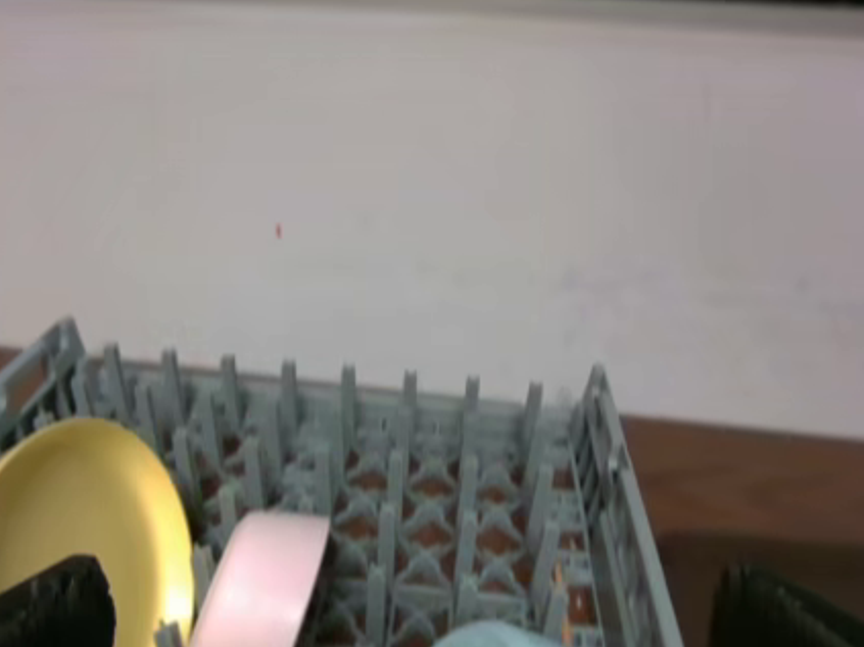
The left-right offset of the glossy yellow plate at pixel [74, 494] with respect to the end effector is 7.0 inches left.
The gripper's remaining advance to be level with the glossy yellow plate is 8.7 inches.
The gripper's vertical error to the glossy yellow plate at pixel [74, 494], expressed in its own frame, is 6.0 inches down.
